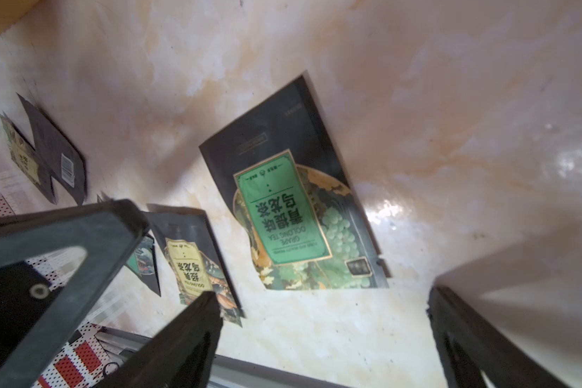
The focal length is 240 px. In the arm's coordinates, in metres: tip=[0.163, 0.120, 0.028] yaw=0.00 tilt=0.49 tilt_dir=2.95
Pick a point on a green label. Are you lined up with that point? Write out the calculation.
Green label: at (270, 186)
Where the gripper would land: (346, 270)
Gap right in the picture ≈ -0.041 m
Gap up in the picture ≈ 0.034 m
Picture right, in the arm's axes = (cos(yaw), sin(yaw)) = (cos(0.00), sin(0.00)) = (1.000, 0.000)
Picture up, in the arm's axes = (-sin(yaw), cos(yaw)) = (0.000, 1.000)
Move = gap right * picture right + gap up * picture up = -0.041 * (1.000, 0.000) + 0.034 * (0.000, 1.000) = (-0.041, 0.034) m
Target = tip + move = (0.163, 0.120) + (-0.041, 0.034) = (0.122, 0.154) m
Distance to move = sqrt((-0.041)^2 + 0.034^2) = 0.053 m
Lined up (within 0.02 m)? 0.053 >= 0.02, so no
